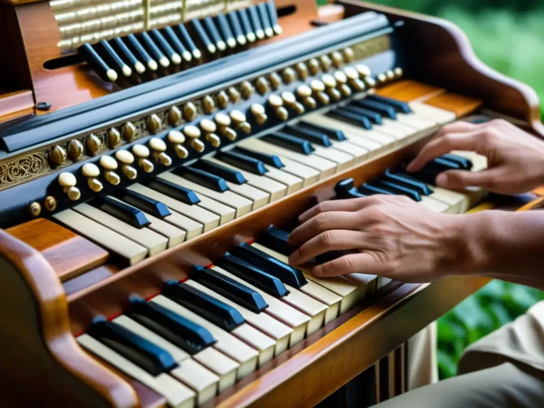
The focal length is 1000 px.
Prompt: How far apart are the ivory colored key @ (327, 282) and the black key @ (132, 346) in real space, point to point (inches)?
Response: about 8.1 inches

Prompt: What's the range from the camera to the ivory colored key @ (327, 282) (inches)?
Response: about 36.7 inches

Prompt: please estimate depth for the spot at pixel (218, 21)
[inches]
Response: about 44.1 inches

